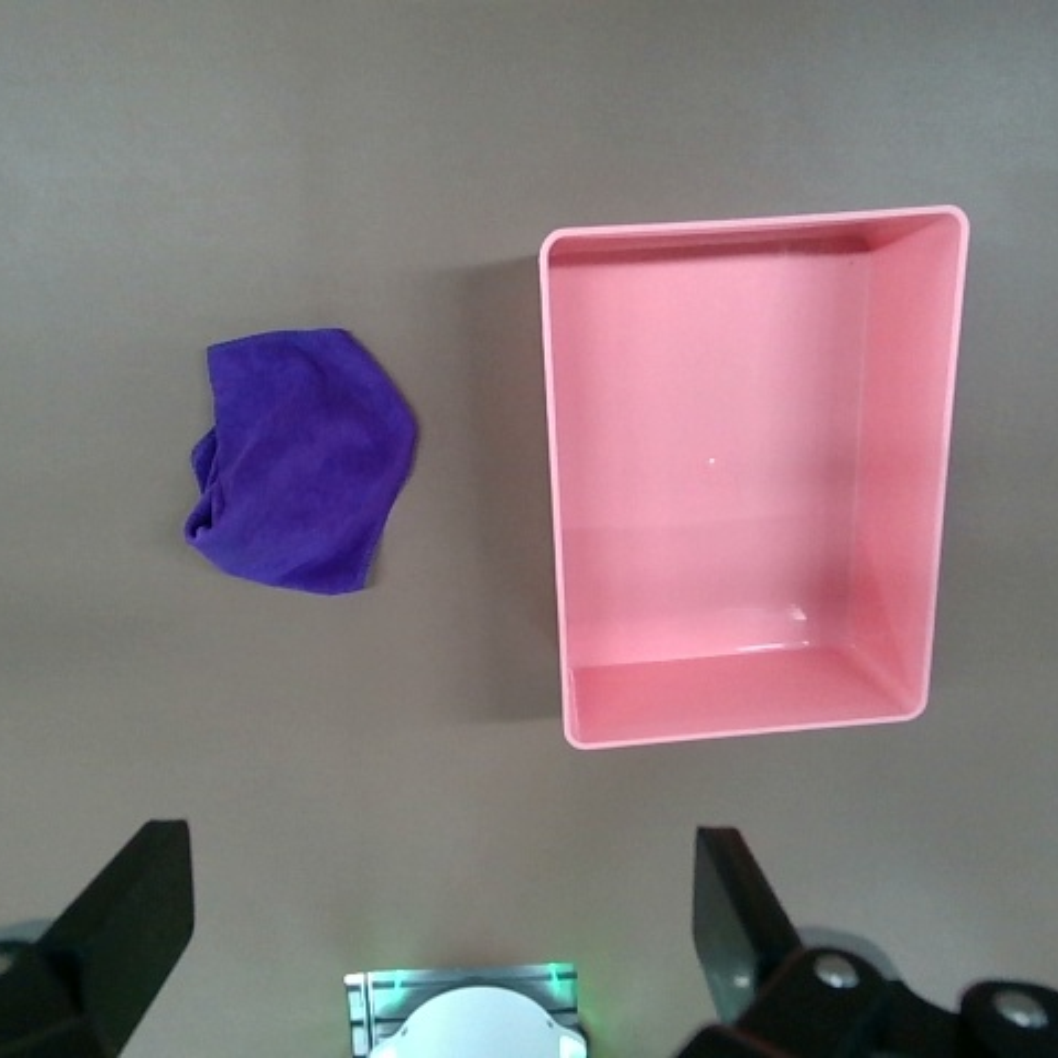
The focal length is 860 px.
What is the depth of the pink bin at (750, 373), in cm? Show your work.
True size ≈ 25.0 cm
Edges: (551, 488), (945, 467)
Size in the image = √((945 − 551)² + (488 − 467)²) = 395 px
Depth = focal length × true size / size in the image = 860 × 25.0 / 395 = 54.4 cm
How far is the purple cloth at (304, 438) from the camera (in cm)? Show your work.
True size ≈ 17.8 cm
Edges: (282, 587), (321, 330)
Size in the image = √((321 − 282)² + (587 − 330)²) = 260 px
Depth = focal length × true size / size in the image = 860 × 17.8 / 260 = 58.9 cm
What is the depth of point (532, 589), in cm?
62.3
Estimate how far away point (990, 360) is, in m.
0.591
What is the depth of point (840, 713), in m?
0.564
